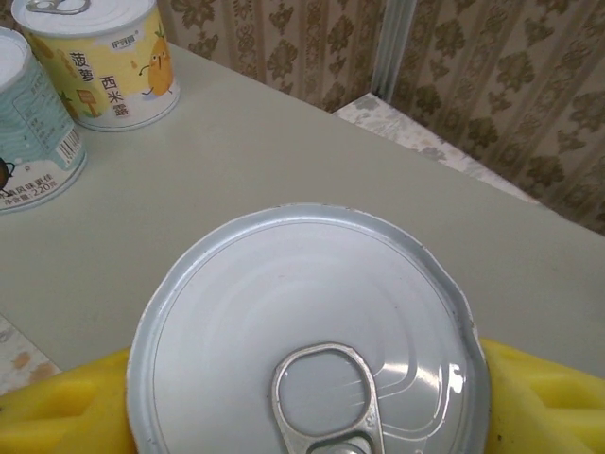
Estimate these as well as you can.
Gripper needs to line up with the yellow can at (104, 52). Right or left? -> Left.
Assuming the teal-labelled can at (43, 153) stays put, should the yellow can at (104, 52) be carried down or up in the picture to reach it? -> Down.
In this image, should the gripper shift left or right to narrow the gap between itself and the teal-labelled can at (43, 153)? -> Left.
